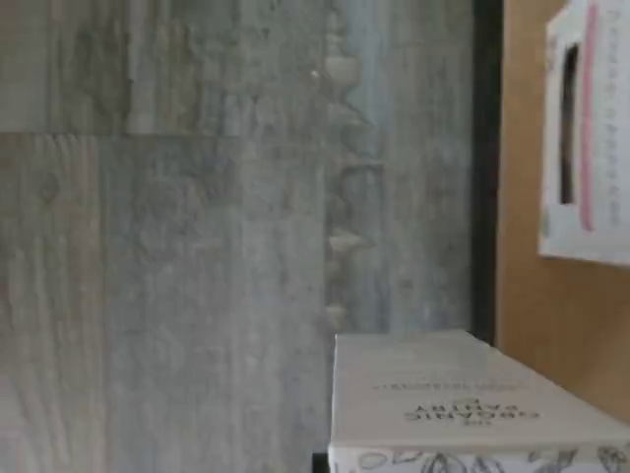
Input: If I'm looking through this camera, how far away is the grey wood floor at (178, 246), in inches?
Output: About 15.1 in
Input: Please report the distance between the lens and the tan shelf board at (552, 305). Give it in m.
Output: About 0.316 m
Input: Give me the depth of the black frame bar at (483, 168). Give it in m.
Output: About 0.384 m
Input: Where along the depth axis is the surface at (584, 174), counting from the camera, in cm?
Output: About 25.5 cm
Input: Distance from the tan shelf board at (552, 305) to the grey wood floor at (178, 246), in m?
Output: About 0.227 m
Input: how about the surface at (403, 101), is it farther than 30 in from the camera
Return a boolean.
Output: False
